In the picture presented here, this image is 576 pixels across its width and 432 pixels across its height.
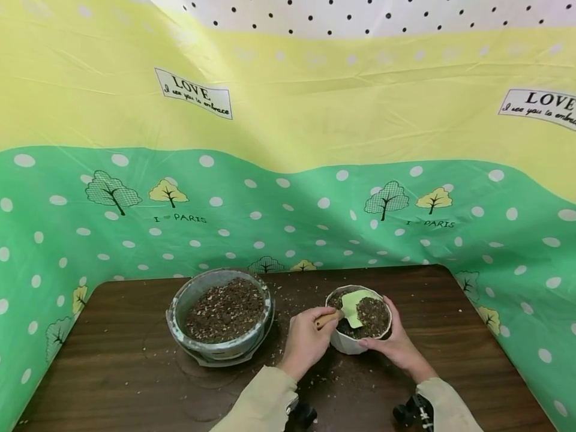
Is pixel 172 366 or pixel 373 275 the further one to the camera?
pixel 373 275

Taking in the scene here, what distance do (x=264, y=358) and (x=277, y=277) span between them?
0.801 feet

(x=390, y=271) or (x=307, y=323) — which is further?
(x=390, y=271)

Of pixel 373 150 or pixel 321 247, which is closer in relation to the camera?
pixel 373 150

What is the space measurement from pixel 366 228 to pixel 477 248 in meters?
0.283

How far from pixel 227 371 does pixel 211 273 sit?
22.5 cm

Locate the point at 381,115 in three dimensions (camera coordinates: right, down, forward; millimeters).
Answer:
(166, -196, 488)

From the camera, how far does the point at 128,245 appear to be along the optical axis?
2.272 feet

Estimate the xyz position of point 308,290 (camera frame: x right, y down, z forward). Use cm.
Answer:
(5.5, 22.5, 75.6)

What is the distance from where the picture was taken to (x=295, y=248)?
0.738 meters

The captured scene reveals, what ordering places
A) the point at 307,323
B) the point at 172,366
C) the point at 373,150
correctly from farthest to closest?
the point at 172,366 → the point at 373,150 → the point at 307,323

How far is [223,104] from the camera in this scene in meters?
0.396

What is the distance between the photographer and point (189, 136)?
49.2cm

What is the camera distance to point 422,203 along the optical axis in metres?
0.637

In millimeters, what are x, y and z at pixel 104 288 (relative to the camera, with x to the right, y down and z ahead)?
(-494, 218, 772)

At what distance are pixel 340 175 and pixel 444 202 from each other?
0.264 metres

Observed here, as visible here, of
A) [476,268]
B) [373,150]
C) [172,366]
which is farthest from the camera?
[476,268]

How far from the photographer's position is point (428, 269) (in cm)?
82.5

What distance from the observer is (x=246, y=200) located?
24.03 inches

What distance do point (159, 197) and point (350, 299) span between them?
0.462 meters

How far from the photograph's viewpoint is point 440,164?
0.565 metres

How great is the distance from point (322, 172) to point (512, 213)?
1.223 ft

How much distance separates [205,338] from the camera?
22.31 inches
